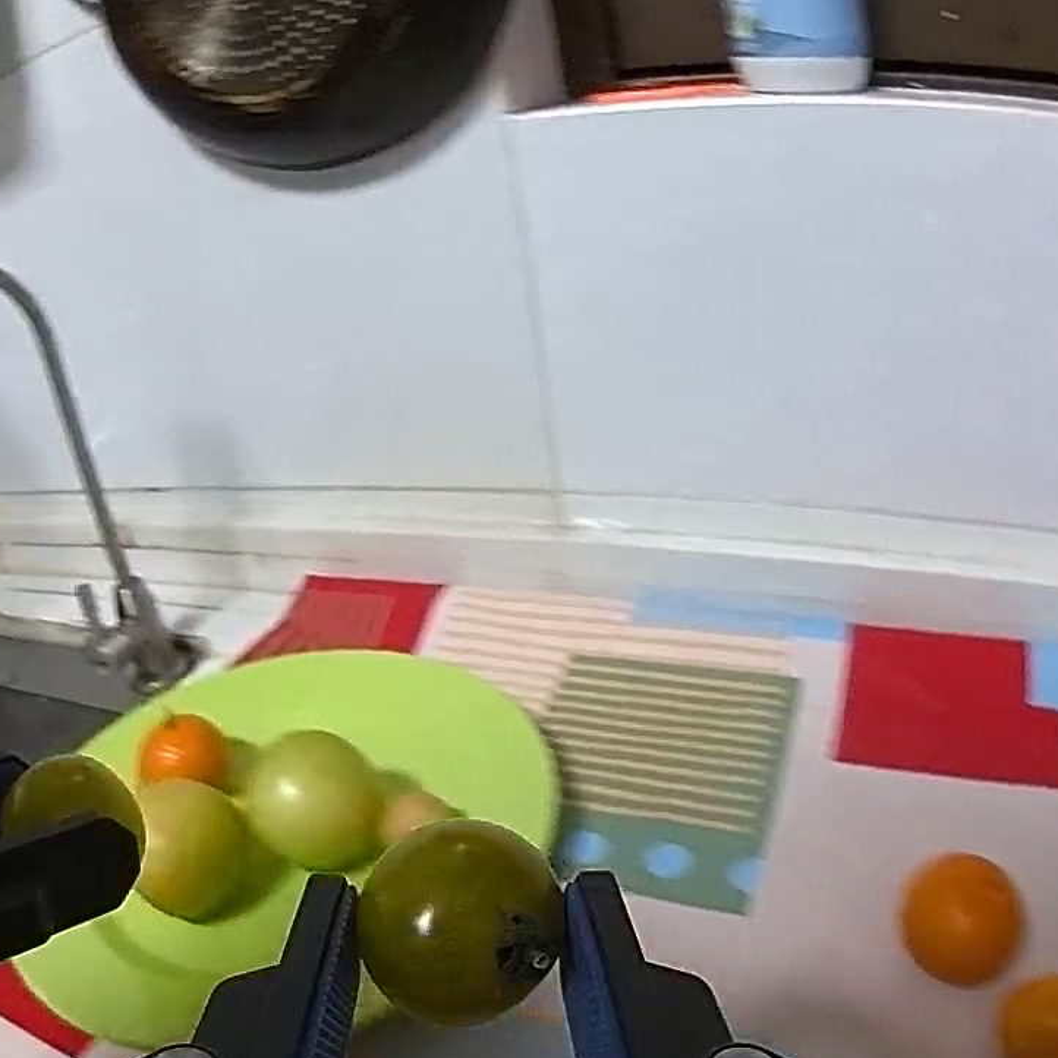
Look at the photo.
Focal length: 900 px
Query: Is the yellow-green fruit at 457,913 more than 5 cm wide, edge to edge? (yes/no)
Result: no
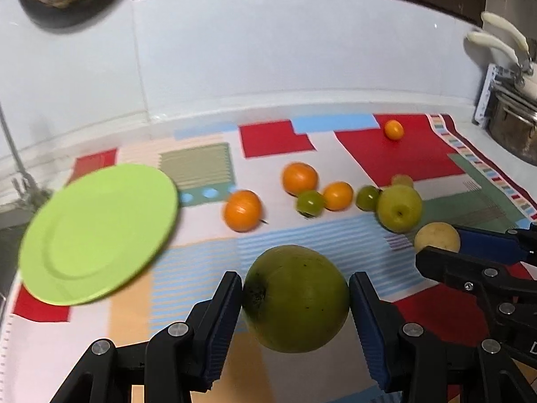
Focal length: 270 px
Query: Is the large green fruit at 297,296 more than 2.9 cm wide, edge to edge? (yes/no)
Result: yes
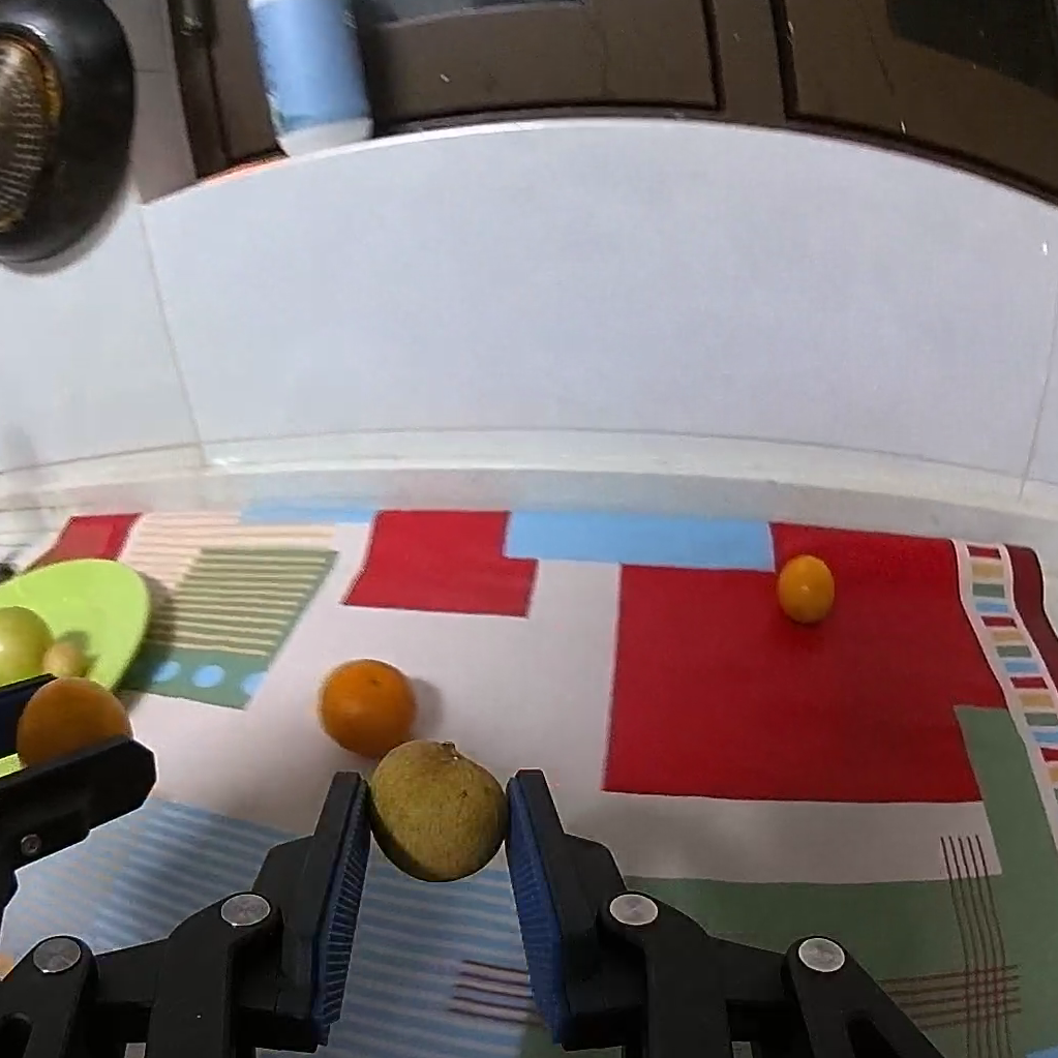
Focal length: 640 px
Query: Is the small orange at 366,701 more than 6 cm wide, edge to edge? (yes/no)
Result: no
